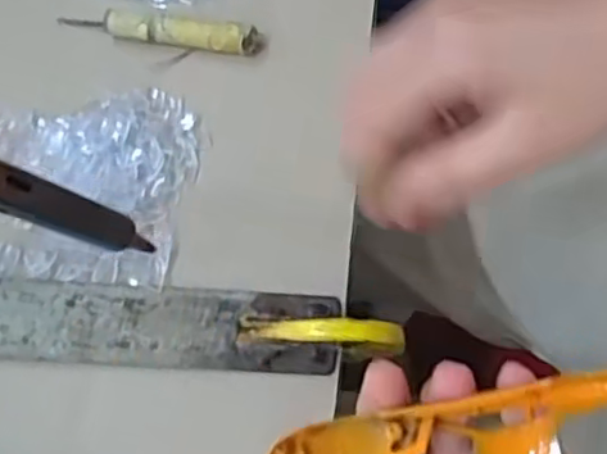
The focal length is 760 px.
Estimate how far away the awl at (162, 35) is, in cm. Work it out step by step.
Opposite edges: (57, 18), (265, 47)
Real size ≈ 9.2 cm
Size in the image = √((265 − 57)² + (47 − 18)²) = 210 px
Distance = focal length × real size / size in the image = 760 × 9.2 / 210 = 33.3 cm
